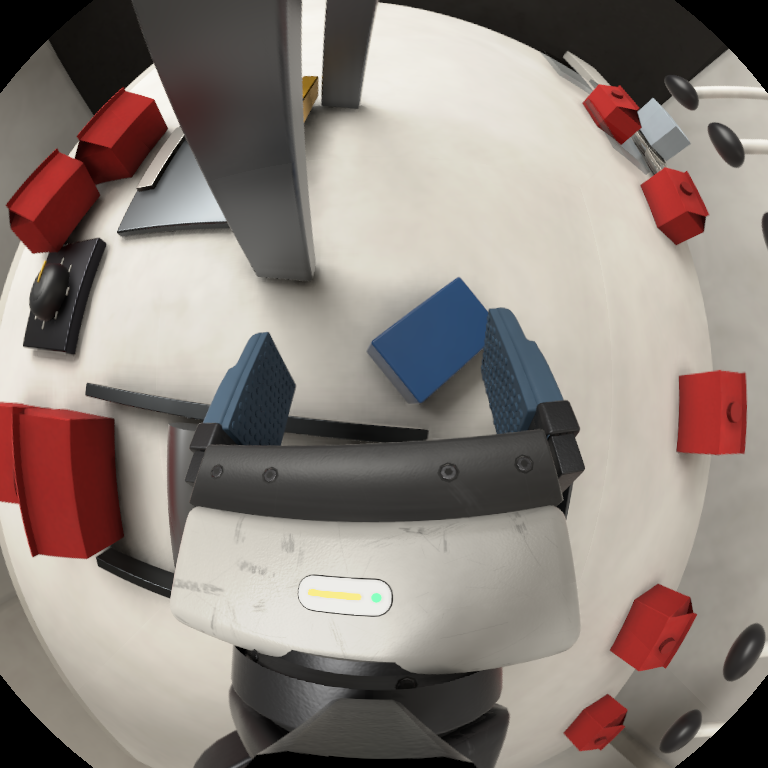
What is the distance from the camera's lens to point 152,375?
0.648 ft

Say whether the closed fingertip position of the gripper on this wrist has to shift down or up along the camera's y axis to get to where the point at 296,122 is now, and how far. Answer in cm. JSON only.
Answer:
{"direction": "up", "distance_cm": 8.8}

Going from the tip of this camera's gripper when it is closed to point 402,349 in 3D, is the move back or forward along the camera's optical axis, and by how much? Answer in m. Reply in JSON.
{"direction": "forward", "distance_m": 0.068}

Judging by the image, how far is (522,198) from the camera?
276 mm

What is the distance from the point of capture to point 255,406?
10.7 centimetres

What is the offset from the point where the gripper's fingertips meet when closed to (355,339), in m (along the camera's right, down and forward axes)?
(-0.021, -0.020, 0.099)

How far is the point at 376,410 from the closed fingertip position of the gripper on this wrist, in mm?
103

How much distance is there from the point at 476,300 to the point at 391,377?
0.089m

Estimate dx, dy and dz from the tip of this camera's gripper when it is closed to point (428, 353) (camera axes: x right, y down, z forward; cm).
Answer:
(3.3, -0.6, 7.0)

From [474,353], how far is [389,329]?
66mm

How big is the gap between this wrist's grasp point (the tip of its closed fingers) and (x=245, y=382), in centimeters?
6.0

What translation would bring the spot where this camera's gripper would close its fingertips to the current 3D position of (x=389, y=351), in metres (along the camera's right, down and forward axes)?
(0.006, -0.007, 0.066)

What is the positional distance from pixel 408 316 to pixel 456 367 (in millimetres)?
50

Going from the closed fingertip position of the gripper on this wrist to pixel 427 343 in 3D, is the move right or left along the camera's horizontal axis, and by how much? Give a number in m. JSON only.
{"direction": "right", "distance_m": 0.033}

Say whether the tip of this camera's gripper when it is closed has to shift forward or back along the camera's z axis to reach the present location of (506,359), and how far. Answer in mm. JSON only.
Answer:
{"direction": "back", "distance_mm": 37}

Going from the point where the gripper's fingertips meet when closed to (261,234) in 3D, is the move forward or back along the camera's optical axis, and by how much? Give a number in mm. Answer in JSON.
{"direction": "forward", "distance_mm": 23}

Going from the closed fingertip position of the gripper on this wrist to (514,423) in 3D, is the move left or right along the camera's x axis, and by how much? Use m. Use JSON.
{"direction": "right", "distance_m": 0.045}

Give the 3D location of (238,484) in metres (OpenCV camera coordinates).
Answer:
(-0.038, 0.026, 0.065)

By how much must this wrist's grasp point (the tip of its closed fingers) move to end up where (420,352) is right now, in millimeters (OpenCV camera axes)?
(27, -7, 70)

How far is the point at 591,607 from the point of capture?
0.824 ft
